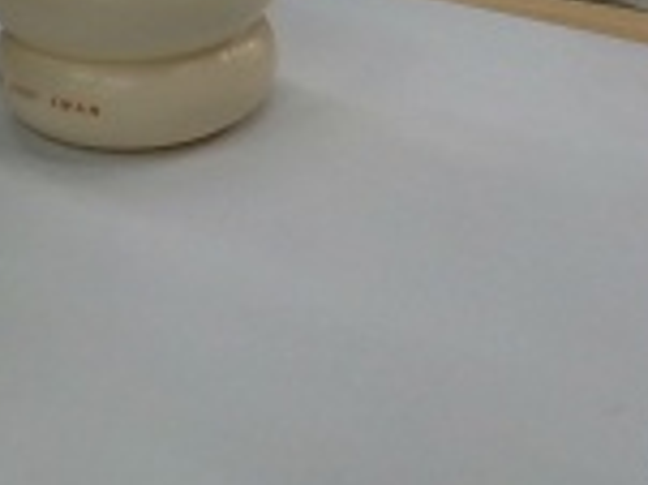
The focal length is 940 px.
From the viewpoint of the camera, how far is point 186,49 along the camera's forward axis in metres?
0.297

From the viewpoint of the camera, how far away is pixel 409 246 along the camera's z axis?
0.277 m

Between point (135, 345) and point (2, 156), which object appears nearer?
point (135, 345)

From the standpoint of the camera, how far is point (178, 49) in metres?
0.295

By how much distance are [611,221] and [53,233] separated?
0.547 feet

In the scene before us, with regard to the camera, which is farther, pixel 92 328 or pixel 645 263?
pixel 645 263

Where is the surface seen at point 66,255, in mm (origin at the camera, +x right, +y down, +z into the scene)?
(-74, 4, 262)

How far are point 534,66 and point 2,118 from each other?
210mm

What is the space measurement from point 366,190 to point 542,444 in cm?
11.1

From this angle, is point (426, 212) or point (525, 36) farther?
point (525, 36)

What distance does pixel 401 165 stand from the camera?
31.7 cm

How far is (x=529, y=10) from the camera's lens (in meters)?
0.496

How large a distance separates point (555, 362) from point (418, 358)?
0.108 ft

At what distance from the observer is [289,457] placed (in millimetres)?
205

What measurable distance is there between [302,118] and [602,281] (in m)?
0.124

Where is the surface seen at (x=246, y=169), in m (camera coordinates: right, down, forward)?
(-0.026, -0.024, 0.308)

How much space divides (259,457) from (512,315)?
8.4 cm

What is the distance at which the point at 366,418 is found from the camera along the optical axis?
217 millimetres

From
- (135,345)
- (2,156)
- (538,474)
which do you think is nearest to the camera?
(538,474)

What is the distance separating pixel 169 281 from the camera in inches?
10.04

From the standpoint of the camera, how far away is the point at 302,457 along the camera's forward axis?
206mm

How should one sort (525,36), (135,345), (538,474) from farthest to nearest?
(525,36), (135,345), (538,474)

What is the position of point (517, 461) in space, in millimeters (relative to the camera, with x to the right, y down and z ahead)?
(41, 47, 211)
